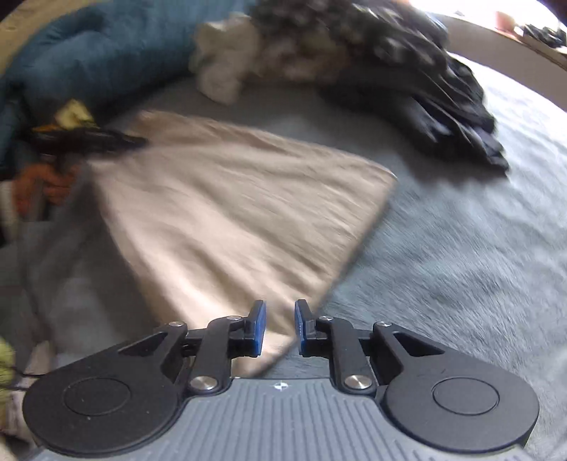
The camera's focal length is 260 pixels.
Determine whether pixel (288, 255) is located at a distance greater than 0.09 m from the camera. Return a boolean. true
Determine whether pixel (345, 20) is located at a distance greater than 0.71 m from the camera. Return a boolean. false
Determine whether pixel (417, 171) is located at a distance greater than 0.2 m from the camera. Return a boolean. true
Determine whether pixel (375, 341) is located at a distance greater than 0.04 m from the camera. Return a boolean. true
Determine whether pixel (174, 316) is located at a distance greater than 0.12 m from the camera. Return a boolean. true
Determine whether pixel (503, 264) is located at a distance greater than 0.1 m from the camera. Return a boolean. true
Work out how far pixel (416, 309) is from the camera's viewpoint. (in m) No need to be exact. Approximately 0.18 m.
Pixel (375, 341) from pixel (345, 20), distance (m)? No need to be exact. The distance is about 0.49 m.
